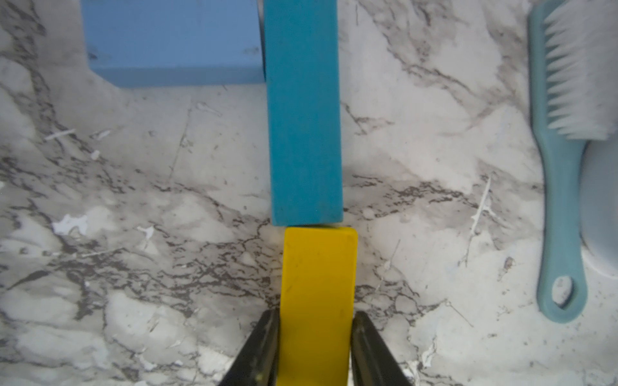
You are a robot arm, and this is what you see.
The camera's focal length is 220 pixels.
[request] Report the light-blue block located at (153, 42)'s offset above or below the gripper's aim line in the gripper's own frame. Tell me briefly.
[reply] A correction of 0.099 m up.
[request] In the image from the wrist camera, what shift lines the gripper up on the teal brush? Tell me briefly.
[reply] You'd go 0.127 m to the right and 0.090 m up.
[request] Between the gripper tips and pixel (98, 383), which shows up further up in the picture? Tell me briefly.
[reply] The gripper tips are further up in the picture.
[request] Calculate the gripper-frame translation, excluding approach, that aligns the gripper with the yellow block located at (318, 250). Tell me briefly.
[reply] Shift 0.002 m to the right and 0.034 m up.
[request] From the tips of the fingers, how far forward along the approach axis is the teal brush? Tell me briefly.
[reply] The teal brush is 0.059 m ahead.
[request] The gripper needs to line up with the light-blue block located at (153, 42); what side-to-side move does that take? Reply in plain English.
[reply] For the light-blue block located at (153, 42): 0.057 m to the left.
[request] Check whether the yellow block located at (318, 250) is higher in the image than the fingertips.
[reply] Yes.
